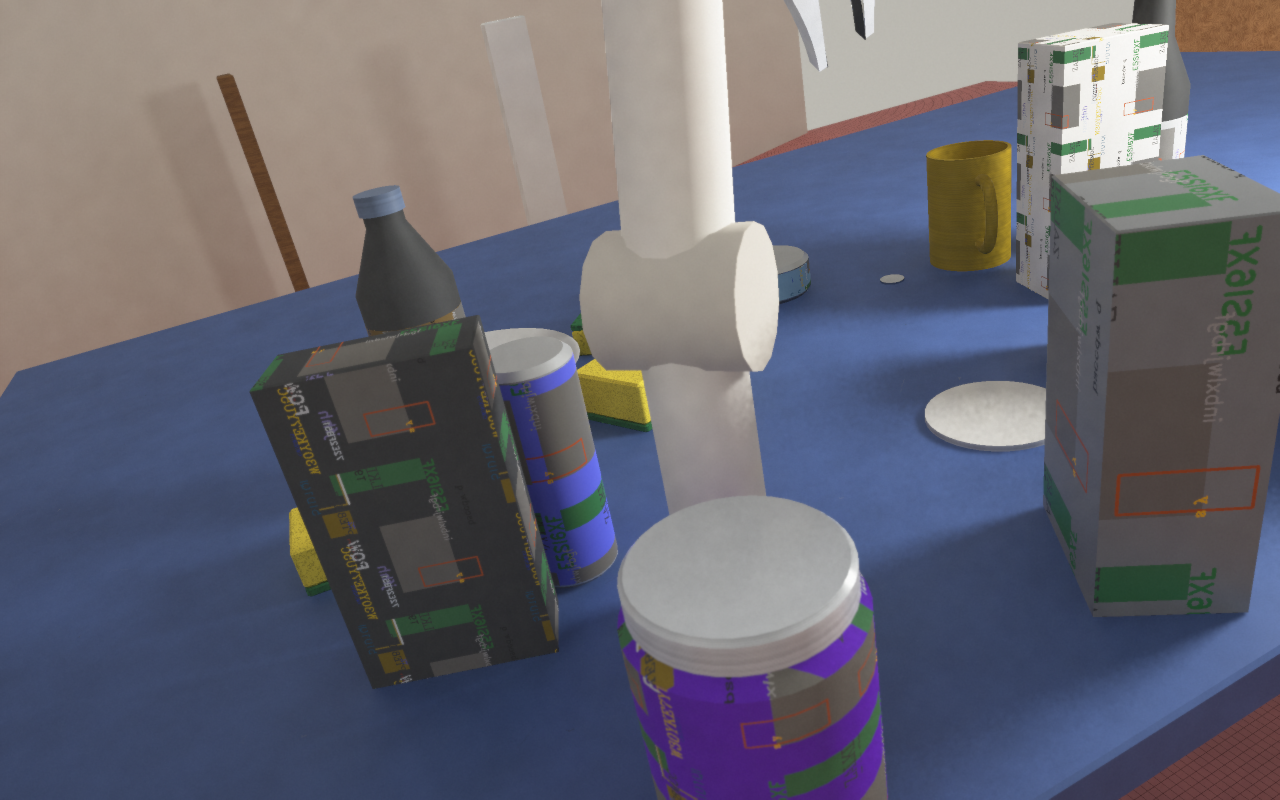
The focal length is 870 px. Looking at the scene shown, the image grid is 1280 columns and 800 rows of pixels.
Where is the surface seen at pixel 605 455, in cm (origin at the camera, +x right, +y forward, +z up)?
(-2.4, 61.6, -3.9)

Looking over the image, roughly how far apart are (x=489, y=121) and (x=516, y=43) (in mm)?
1539

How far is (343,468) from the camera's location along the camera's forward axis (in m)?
0.385

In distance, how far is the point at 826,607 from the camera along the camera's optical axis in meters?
0.257

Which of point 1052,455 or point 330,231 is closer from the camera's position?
point 1052,455

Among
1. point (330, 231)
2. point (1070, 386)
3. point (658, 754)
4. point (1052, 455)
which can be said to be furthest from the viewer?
point (330, 231)

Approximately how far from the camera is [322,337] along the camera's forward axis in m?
0.980

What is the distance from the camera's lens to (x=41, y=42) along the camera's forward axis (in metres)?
2.537

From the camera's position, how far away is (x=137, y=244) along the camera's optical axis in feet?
9.230

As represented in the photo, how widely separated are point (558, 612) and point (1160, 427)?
29.7 cm

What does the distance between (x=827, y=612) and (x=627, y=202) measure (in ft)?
0.571

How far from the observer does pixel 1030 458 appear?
519mm

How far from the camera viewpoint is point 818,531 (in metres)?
0.290

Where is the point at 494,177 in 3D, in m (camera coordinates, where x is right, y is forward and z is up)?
(-0.640, 3.823, 0.979)

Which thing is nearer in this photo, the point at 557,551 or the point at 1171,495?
the point at 1171,495

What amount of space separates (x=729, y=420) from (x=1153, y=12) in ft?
1.937

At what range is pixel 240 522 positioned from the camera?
0.623 meters

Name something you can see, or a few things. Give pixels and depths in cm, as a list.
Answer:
- can (557,457): 44.7 cm
- box (1081,120): 64.5 cm
